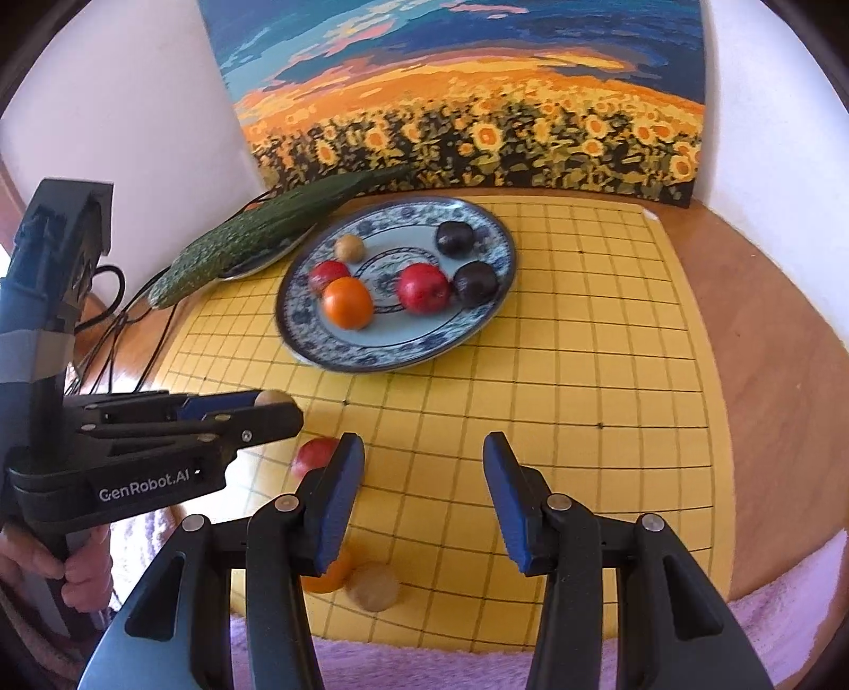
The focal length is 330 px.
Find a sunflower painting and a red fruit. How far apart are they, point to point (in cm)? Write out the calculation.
Sunflower painting: at (558, 94), depth ≈ 19.7 cm
Red fruit: at (423, 291), depth ≈ 18.2 cm
Difference in the image plane ≈ 22.3 cm
Depth difference = 19.7 − 18.2 = 1.5 cm
Total distance = √(difference in the image plane² + depth difference²) = √(22.3² + 1.5²) = 22.4 cm
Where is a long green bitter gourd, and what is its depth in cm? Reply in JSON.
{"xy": [240, 238], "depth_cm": 25.0}
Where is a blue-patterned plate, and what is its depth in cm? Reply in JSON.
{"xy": [396, 231], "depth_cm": 26.1}
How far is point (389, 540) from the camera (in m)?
0.139
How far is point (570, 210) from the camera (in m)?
0.246
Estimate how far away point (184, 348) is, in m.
0.255
